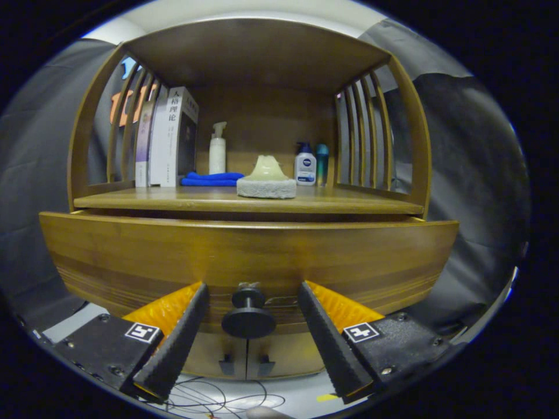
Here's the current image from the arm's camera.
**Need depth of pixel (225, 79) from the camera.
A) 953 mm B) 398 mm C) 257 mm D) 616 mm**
B

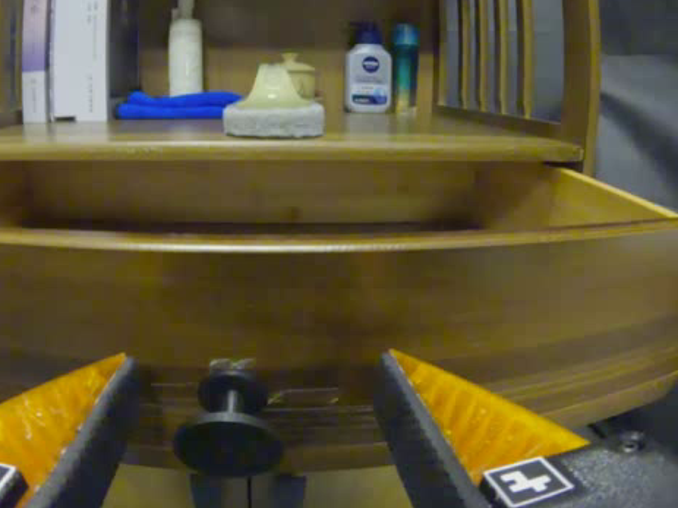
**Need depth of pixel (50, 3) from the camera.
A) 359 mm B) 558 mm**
A

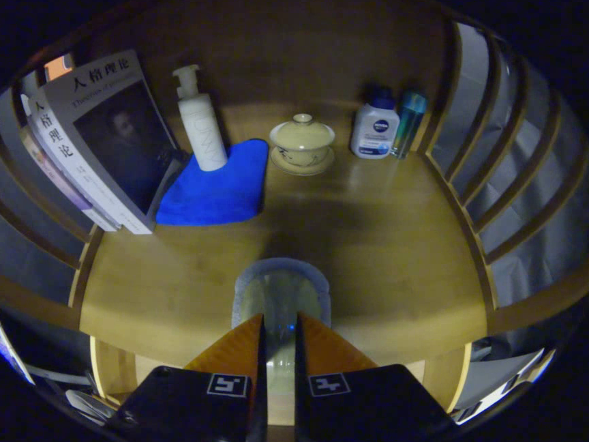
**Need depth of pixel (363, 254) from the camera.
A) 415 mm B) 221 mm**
B

